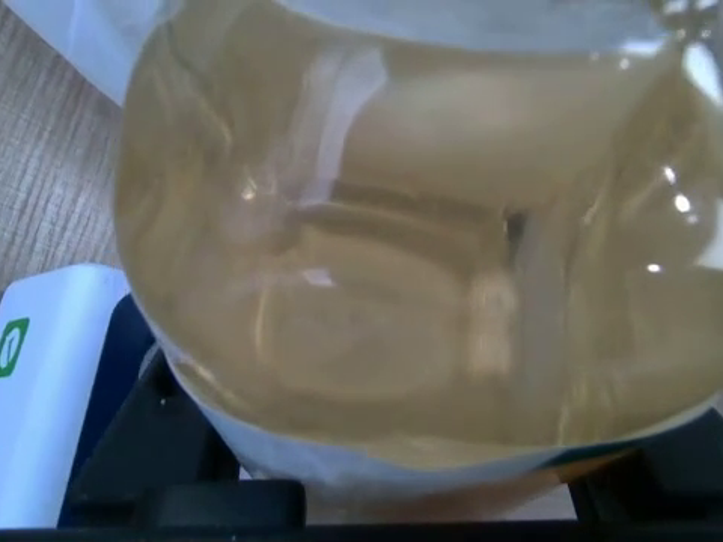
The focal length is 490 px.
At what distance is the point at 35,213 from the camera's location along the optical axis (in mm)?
175

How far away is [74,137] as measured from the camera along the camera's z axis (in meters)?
0.19

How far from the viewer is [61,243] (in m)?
0.18

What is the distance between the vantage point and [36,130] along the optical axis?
0.18m

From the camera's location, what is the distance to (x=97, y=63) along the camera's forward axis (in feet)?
0.63

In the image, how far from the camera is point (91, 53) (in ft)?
0.62

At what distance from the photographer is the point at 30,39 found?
18.7cm

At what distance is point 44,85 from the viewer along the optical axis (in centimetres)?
18.7

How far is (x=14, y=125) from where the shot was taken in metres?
0.18
